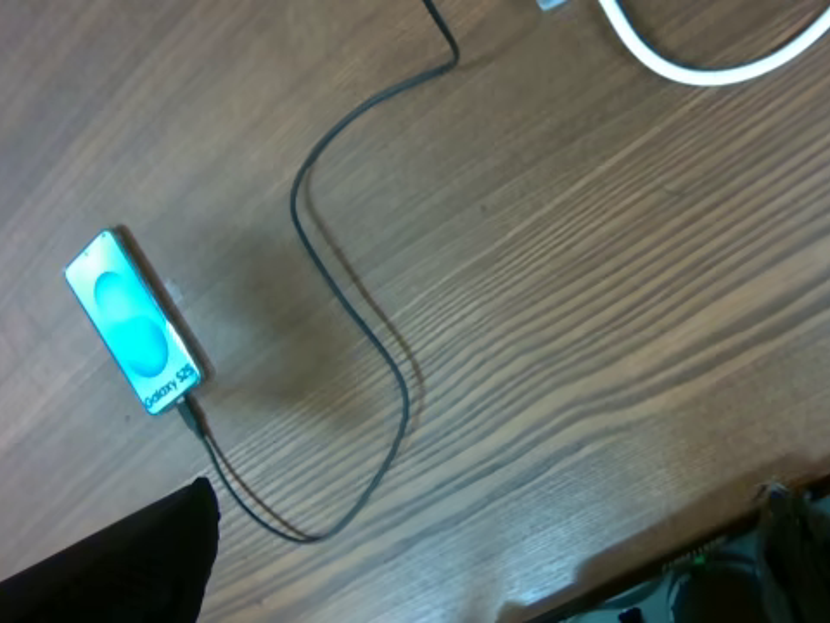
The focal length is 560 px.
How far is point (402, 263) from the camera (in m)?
0.388
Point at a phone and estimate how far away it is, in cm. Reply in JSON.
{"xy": [139, 334], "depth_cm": 45.0}
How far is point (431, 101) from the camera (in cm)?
36.7
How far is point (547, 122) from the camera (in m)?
0.349
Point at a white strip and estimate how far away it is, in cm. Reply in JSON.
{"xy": [692, 77], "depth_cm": 31.7}
